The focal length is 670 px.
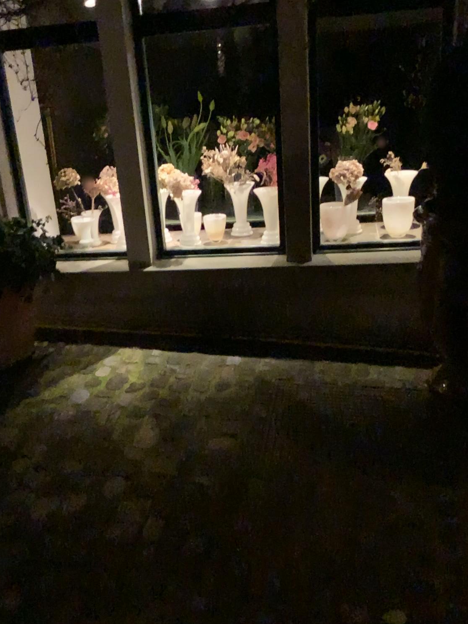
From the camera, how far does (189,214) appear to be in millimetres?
3588

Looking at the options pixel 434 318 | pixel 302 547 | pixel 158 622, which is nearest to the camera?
pixel 158 622

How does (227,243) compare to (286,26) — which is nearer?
(286,26)

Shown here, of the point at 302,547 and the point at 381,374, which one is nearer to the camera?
the point at 302,547

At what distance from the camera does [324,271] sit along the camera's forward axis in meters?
3.24

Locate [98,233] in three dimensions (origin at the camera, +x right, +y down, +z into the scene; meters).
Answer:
(-0.78, -0.45, 3.83)

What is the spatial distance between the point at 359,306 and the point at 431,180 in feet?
2.83

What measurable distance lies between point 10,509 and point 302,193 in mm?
1998

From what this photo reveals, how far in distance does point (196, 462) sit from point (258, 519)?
0.38 meters

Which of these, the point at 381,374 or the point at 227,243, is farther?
the point at 227,243

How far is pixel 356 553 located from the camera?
1922 mm

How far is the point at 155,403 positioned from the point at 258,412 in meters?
0.44

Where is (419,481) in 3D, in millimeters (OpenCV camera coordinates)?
(626, 575, 2272)

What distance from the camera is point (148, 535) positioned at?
2002mm

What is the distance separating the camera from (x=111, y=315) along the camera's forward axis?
3.46 meters

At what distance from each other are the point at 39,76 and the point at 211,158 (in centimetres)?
117

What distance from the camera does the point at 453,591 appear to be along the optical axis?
179 centimetres

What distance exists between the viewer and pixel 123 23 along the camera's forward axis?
308 cm

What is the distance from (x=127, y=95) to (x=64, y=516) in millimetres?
1989

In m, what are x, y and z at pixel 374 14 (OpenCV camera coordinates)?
(0.63, -1.34, 3.03)

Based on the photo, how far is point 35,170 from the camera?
387 centimetres

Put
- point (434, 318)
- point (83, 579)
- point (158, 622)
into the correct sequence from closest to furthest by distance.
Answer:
point (158, 622), point (83, 579), point (434, 318)

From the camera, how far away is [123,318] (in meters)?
3.45
